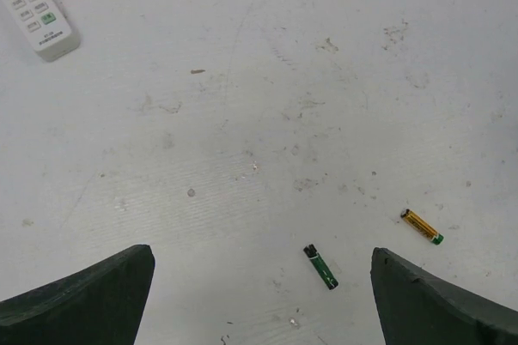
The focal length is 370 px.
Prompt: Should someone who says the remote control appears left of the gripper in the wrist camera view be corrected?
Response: No.

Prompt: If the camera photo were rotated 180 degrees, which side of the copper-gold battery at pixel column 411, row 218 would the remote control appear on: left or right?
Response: Right.

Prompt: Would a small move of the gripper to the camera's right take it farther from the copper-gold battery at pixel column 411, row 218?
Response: No.

